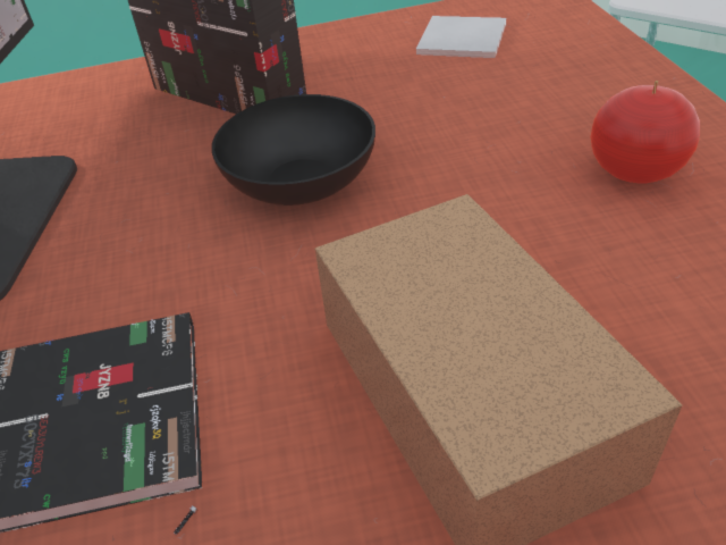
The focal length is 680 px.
Could you check which is nearer to the camera, the book seen at [39, 436] or the bowl seen at [294, 148]?
The book
For this image, is the box seen at [490, 375] less than 30 centimeters away from the camera?
No
Camera distance of the tile seen at [462, 36]?
About 82.6 centimeters
i need the depth for the spot at [107, 535]
About 39.6 centimeters
Give me the depth of the spot at [452, 229].
About 45.7 centimeters
camera to the spot at [629, 169] distance pls
About 57.3 centimeters
